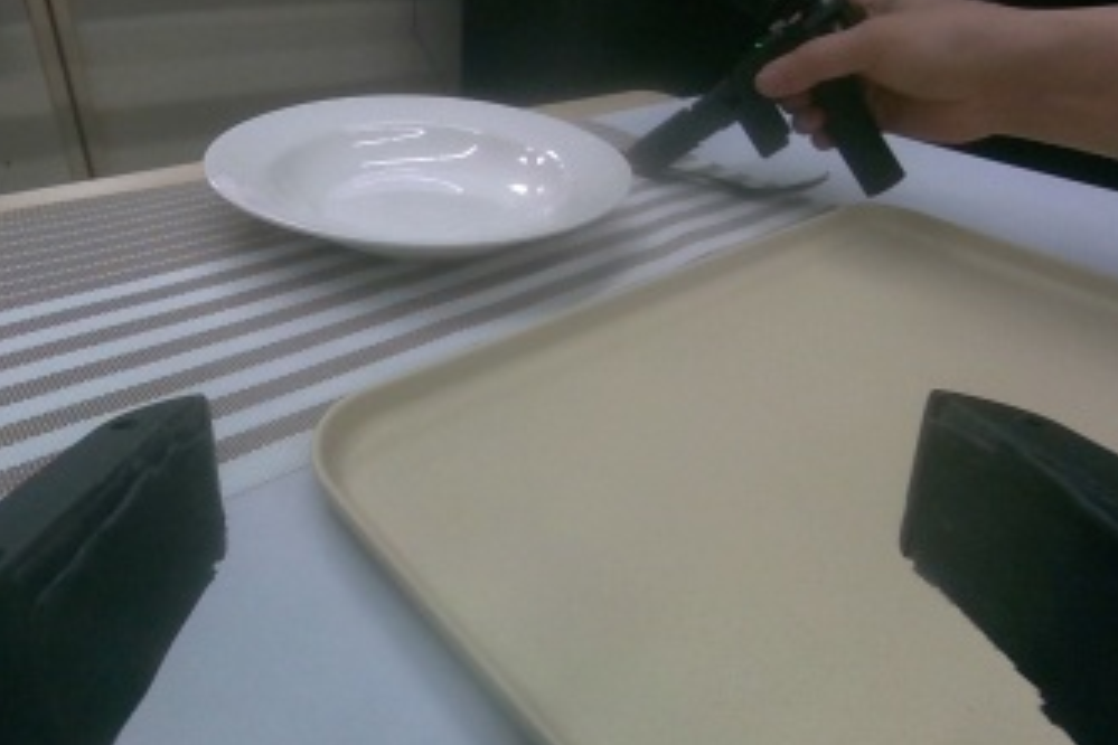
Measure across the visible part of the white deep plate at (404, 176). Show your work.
Physical span ≈ 20.2 cm
Opposite edges: (209, 177), (629, 177)
Span in pixels = 629 - 209 = 420 px
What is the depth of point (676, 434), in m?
0.250
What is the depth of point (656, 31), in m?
1.233
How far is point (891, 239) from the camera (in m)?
0.399
